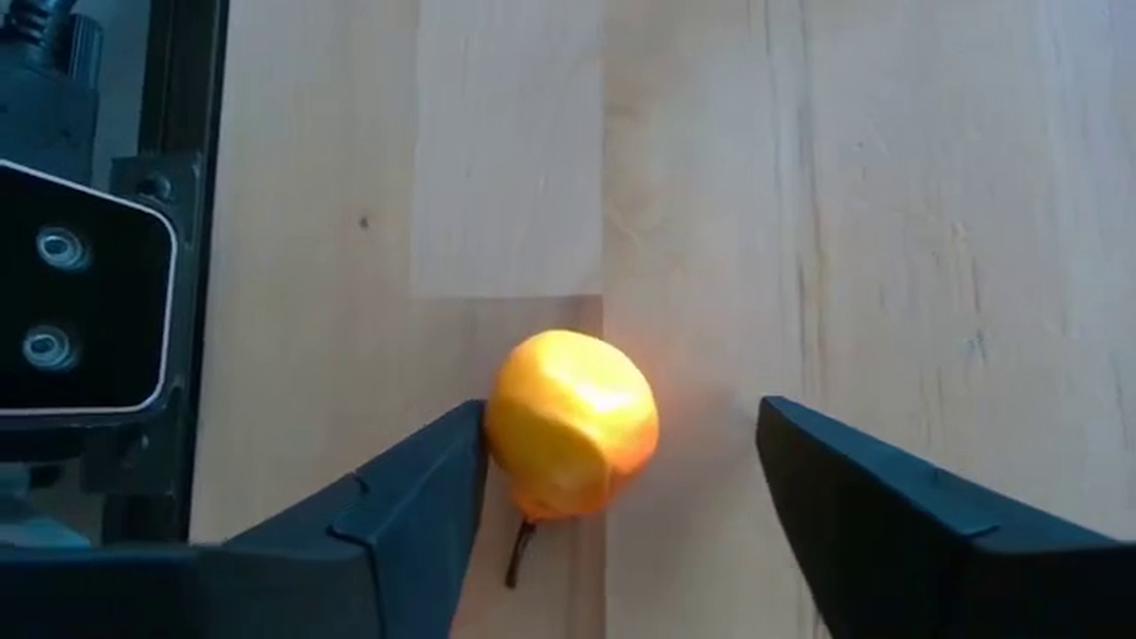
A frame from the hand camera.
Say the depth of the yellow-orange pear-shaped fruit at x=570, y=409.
93 millimeters
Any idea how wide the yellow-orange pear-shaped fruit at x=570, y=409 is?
29 millimeters
